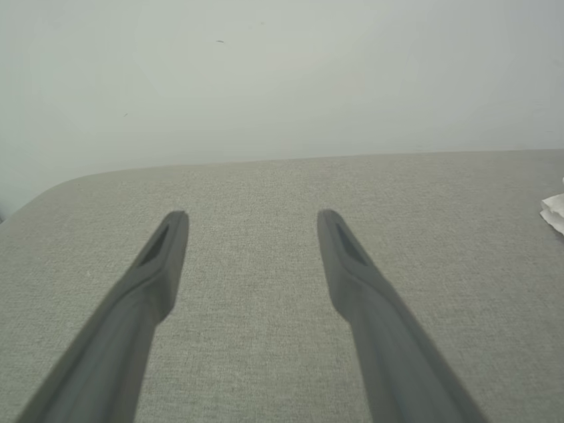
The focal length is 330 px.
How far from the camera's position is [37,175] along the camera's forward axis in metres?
0.704

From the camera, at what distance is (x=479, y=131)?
25.29 inches

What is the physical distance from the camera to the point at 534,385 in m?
0.198

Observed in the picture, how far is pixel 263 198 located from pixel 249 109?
0.302 metres

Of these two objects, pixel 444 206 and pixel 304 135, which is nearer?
pixel 444 206

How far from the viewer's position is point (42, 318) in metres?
0.251

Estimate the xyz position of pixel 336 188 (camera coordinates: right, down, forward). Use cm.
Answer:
(6.3, -2.8, 39.1)

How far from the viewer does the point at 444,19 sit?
541 mm

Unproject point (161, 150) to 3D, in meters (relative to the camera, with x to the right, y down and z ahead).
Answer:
(-0.252, -0.127, 0.664)

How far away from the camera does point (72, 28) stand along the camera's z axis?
54.2cm

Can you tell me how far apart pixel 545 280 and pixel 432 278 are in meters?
0.085

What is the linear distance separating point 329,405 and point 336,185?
255mm

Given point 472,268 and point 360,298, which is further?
point 472,268

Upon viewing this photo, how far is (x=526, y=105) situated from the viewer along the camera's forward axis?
615 millimetres

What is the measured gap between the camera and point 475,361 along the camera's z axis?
21.0 cm

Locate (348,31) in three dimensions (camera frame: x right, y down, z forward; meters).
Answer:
(0.113, -0.309, 0.549)

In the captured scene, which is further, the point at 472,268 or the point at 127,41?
the point at 127,41

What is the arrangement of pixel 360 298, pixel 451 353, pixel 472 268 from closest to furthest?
pixel 360 298, pixel 451 353, pixel 472 268

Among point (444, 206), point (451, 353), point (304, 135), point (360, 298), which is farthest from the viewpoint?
point (304, 135)

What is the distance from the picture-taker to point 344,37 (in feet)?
1.816

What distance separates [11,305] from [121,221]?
13.0 centimetres

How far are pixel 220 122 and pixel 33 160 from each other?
436 millimetres

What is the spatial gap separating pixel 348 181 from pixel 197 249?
0.203 meters
